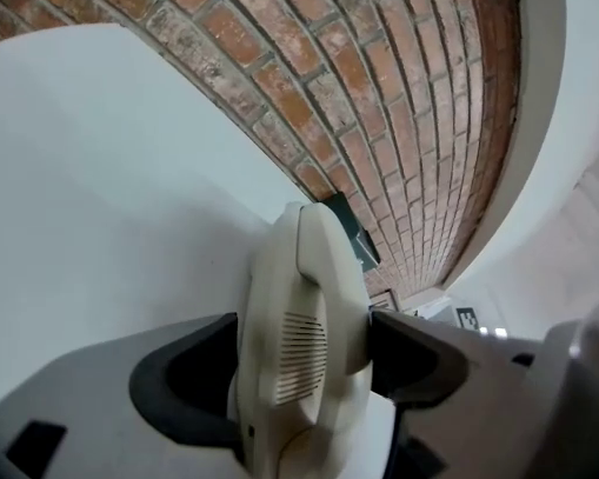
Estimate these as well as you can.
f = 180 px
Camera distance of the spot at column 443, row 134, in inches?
Close to 12.8 in.
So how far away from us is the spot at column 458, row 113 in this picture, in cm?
About 27.6 cm from the camera.
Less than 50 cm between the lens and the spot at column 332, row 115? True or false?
True.
